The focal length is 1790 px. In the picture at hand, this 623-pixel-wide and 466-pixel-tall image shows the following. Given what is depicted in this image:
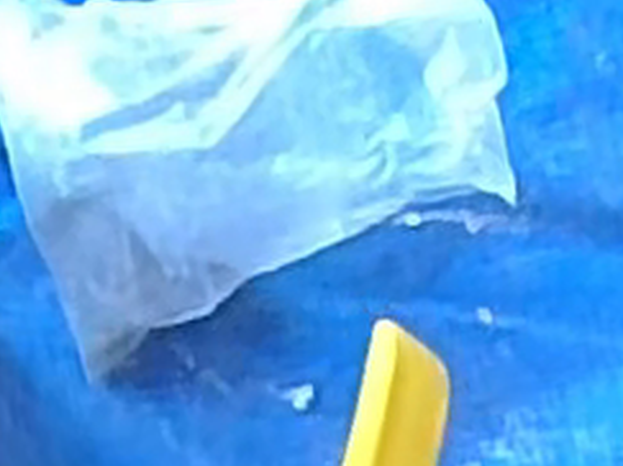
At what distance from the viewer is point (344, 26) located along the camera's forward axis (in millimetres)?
605

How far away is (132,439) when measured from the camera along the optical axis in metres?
0.67

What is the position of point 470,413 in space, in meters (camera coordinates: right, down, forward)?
(0.062, 0.070, 0.695)

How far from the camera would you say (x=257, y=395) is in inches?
27.01

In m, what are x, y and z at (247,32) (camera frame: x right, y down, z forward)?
(-0.022, -0.071, 0.627)

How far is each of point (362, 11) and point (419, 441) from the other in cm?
21.8

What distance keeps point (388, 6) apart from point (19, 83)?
0.13 metres

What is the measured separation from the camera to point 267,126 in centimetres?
61.4

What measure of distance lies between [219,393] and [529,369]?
12.2cm

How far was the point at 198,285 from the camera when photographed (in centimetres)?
64.9

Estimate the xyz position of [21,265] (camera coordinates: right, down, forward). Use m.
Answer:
(-0.107, 0.012, 0.659)

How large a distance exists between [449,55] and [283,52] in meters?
0.06

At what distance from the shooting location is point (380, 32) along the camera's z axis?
1.987 ft

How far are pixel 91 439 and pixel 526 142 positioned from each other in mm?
199

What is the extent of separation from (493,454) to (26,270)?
19.4 centimetres

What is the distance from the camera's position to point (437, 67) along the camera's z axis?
1.978 feet

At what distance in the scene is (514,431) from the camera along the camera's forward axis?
2.285 ft

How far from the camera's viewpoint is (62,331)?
66.2cm
